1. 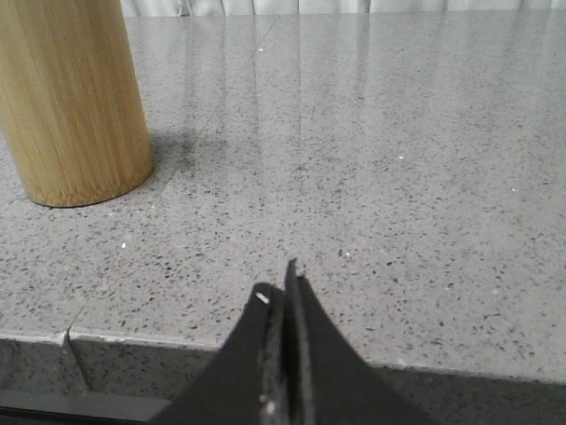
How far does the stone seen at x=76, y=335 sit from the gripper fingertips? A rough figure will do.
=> 12 cm
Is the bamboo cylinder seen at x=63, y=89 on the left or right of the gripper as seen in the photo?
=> Left
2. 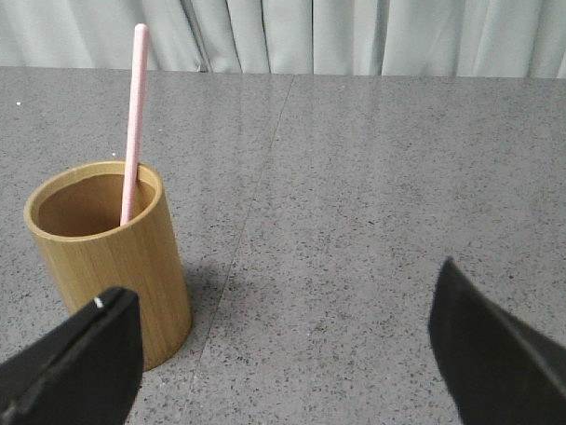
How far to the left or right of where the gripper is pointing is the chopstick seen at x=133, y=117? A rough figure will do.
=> Left by 10 cm
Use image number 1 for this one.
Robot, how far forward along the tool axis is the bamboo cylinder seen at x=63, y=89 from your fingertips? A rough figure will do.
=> 14 cm
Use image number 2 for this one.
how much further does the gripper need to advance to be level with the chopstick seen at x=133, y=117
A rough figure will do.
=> 20 cm
